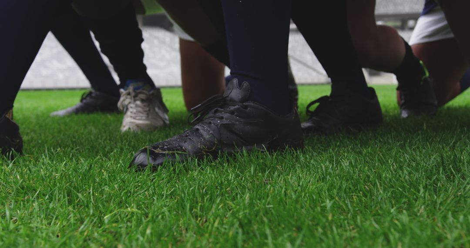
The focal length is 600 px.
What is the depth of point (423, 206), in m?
0.84
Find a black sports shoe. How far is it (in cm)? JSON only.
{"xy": [226, 130], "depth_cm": 104.9}
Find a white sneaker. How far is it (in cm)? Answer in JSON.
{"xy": [142, 110], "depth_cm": 146.8}
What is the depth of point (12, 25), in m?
1.07
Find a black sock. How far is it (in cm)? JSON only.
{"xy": [409, 69], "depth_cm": 157.5}
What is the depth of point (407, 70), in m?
1.58
